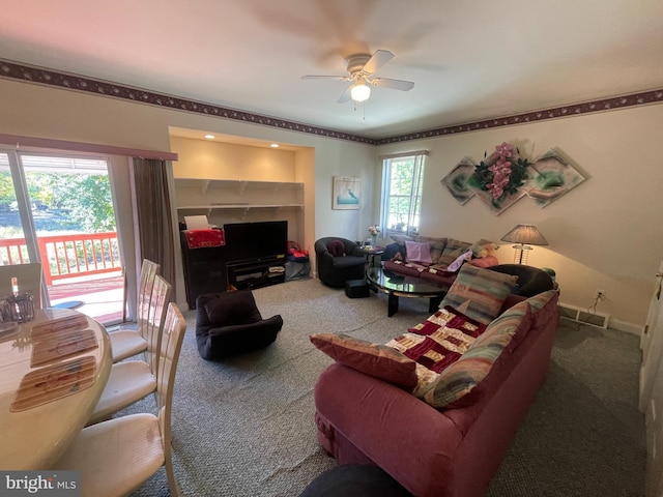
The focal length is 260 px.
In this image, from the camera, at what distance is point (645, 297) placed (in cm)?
281

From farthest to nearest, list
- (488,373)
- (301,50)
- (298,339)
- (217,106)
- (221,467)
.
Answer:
1. (217,106)
2. (298,339)
3. (301,50)
4. (221,467)
5. (488,373)

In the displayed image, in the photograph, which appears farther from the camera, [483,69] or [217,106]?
[217,106]

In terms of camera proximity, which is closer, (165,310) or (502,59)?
(165,310)

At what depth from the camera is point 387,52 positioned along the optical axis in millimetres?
1702

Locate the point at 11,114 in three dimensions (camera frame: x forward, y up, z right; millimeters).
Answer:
(2266, 1158, -2760)

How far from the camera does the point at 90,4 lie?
1561mm

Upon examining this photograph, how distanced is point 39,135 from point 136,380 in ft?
8.29

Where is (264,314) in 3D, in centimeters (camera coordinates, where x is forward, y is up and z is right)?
(328, -82, -84)

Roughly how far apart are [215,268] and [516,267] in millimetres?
3691

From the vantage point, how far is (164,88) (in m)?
2.83

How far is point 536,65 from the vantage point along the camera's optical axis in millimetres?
2211

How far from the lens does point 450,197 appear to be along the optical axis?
14.0 feet

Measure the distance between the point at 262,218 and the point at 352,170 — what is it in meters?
1.92

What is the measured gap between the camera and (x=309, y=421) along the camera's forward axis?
5.71 feet

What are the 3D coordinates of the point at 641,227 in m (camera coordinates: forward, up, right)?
(2.79, 0.23, 3.30)

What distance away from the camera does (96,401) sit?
939 mm

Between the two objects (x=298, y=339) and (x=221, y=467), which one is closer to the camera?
(x=221, y=467)

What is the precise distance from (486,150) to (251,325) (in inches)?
154

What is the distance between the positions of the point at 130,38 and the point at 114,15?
0.92 feet

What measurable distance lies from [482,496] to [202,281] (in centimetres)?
339

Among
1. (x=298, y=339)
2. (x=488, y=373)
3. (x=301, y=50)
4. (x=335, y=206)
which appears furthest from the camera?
(x=335, y=206)

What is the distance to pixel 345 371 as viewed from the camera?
1271 mm
